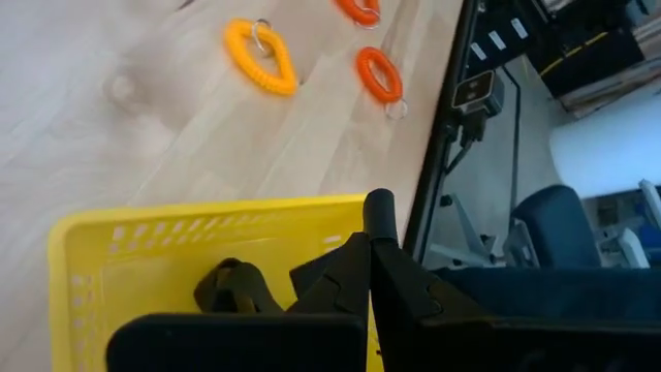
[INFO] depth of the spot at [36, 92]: 151 millimetres
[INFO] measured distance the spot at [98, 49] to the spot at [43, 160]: 64 millimetres
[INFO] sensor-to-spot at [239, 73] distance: 218 millimetres
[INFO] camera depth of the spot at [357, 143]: 273 millimetres
